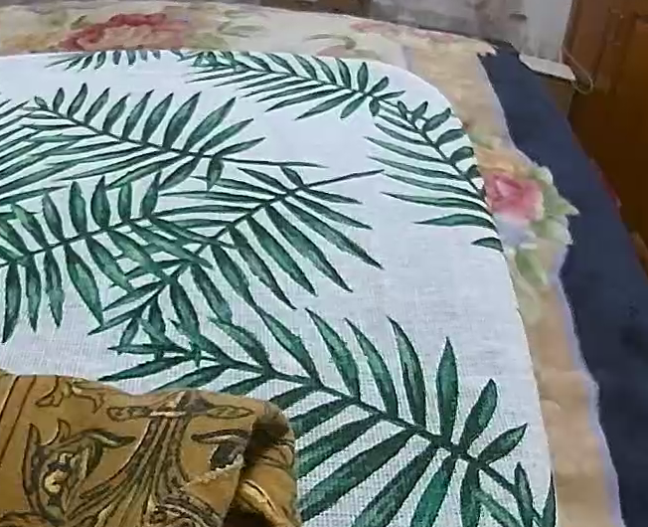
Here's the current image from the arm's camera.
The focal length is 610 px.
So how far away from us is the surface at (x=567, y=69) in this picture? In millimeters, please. ~1995 millimeters
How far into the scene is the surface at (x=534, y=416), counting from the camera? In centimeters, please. ~15.7 centimeters
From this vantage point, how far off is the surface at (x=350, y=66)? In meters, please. ~0.328 meters
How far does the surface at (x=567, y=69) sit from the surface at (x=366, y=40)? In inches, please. ~43.3 inches
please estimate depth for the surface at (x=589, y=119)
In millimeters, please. ~1861 millimeters
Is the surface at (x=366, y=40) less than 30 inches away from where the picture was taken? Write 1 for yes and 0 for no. 0
